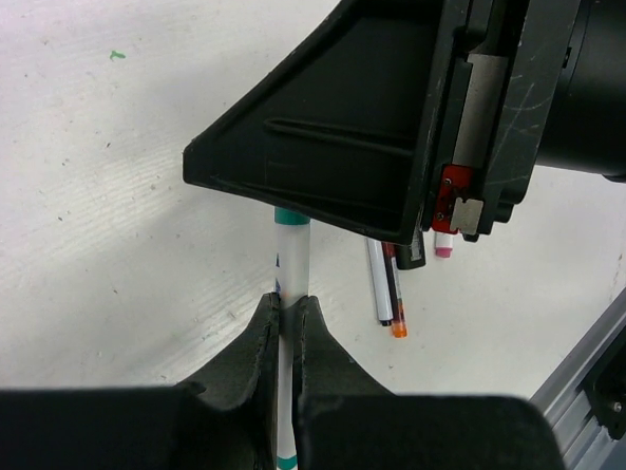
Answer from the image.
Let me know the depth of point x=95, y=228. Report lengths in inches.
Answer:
8.7 in, roughly.
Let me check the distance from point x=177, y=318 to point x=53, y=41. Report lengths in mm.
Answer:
Just about 164 mm.
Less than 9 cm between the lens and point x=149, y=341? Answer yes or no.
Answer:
no
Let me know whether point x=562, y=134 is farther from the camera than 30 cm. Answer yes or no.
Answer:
no
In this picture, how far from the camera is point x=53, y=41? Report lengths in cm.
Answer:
Roughly 21.9 cm.
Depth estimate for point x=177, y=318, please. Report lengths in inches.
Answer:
9.3 in, roughly.
